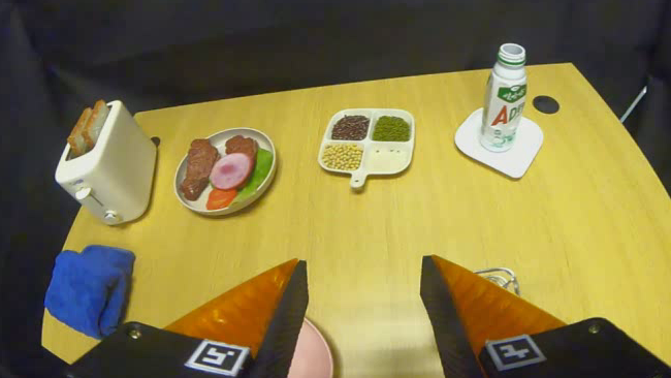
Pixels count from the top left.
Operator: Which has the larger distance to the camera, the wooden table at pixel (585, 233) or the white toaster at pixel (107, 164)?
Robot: The white toaster.
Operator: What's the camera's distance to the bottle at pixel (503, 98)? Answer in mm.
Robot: 412 mm.
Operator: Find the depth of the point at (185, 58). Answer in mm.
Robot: 668 mm.
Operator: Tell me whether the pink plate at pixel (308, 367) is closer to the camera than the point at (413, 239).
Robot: Yes.
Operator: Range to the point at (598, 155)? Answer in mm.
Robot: 447 mm.
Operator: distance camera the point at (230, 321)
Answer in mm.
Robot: 105 mm.
